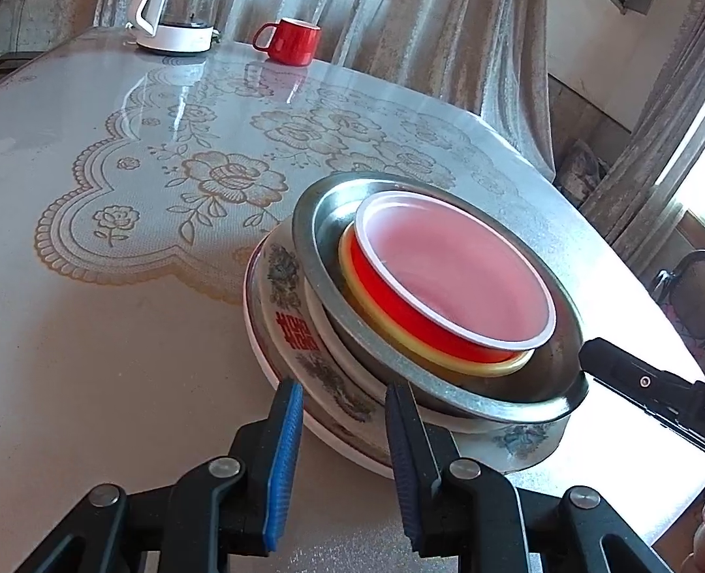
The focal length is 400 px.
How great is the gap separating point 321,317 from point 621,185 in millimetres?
2573

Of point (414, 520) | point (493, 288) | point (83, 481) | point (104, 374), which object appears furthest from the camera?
point (493, 288)

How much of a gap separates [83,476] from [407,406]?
0.432ft

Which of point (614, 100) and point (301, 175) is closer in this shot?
point (301, 175)

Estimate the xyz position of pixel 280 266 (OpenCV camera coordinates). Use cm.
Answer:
(-3.6, -1.0, 20.0)

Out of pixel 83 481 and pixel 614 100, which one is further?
pixel 614 100

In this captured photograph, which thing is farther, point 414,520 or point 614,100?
point 614,100

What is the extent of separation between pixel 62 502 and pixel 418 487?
5.43 inches

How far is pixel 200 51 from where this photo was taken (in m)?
0.549

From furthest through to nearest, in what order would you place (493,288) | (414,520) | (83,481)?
(493,288), (83,481), (414,520)

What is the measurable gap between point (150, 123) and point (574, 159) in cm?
277.4

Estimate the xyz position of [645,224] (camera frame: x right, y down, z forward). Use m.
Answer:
(1.772, -0.372, 1.933)

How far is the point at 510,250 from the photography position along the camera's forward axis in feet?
0.747

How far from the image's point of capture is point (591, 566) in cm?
4.7

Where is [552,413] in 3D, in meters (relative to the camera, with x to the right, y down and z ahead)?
(0.081, 0.051, 0.141)

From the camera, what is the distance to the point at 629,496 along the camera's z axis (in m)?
0.215

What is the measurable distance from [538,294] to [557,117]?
2753 mm

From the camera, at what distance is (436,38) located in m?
1.608

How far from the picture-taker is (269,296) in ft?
0.583

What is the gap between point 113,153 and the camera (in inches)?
11.12

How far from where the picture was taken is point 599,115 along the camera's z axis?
2.339 meters

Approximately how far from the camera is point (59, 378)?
5.69 inches

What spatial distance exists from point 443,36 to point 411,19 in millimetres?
170
